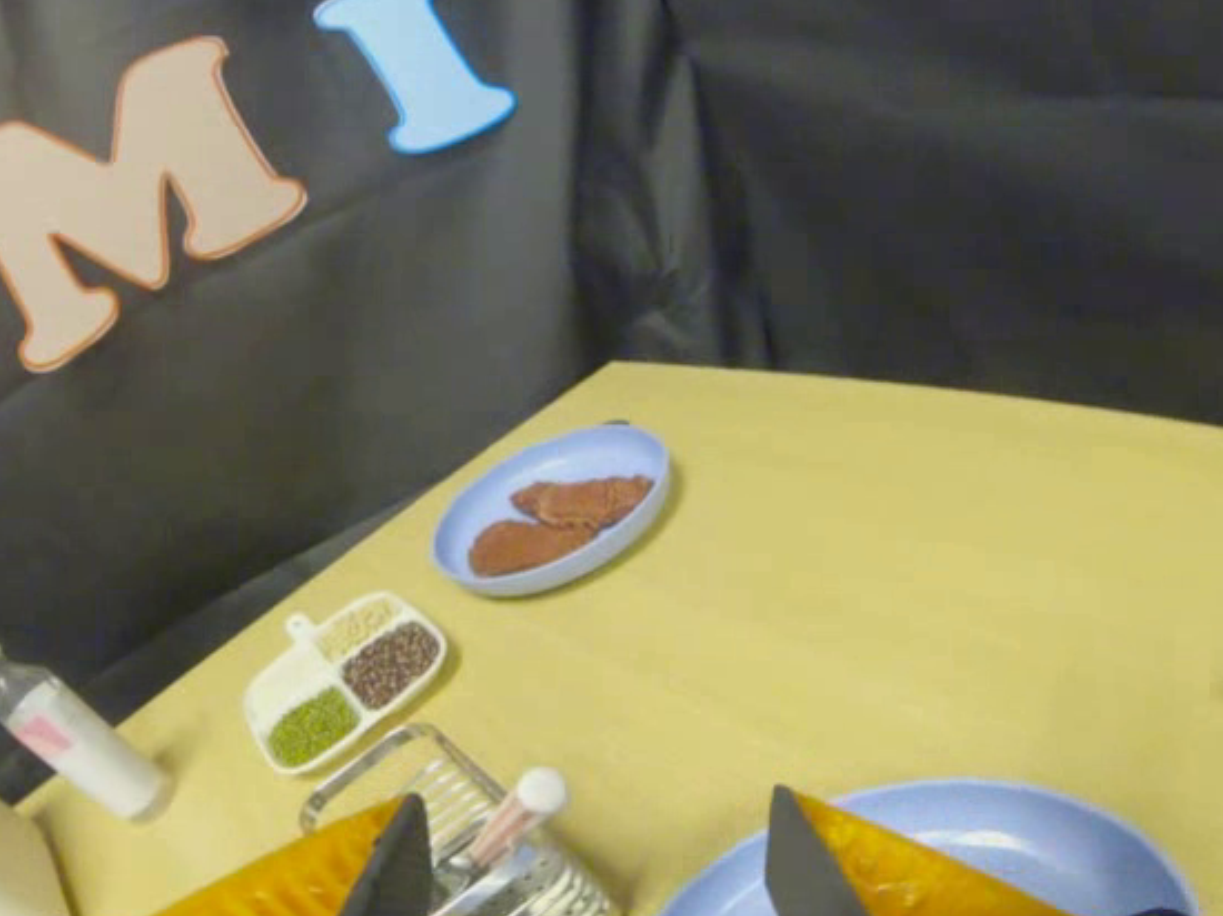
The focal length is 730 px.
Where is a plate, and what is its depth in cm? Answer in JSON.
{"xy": [599, 452], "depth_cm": 65.4}
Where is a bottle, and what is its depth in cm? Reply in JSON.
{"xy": [45, 714], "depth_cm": 38.3}
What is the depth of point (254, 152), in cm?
63.1
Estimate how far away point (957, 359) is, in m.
0.913
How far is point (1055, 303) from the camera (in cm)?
74.1
